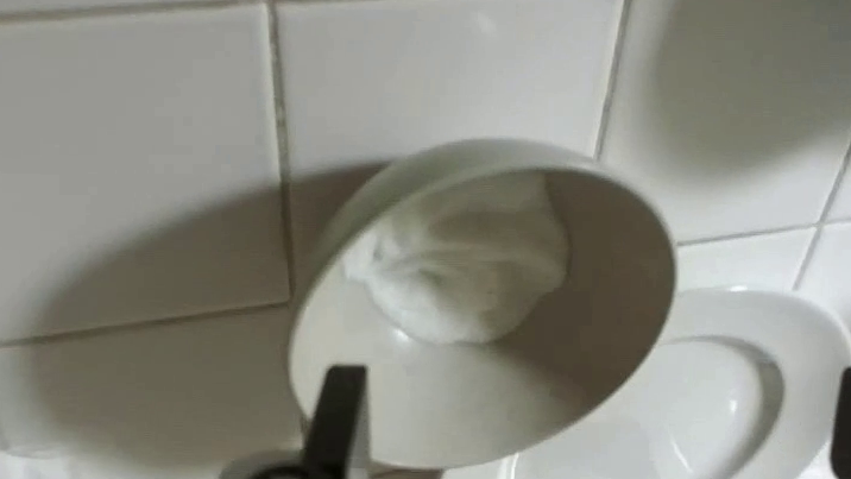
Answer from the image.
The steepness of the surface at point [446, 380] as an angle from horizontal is 65 degrees.
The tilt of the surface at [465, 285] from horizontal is 7 degrees.
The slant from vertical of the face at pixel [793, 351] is 81 degrees.
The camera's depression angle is 50 degrees.
